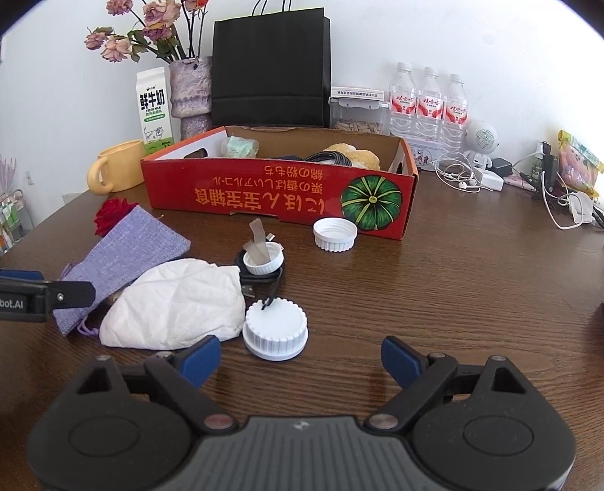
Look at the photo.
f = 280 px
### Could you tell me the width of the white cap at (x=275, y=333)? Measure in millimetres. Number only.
39

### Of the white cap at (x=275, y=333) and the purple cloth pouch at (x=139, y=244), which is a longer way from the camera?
purple cloth pouch

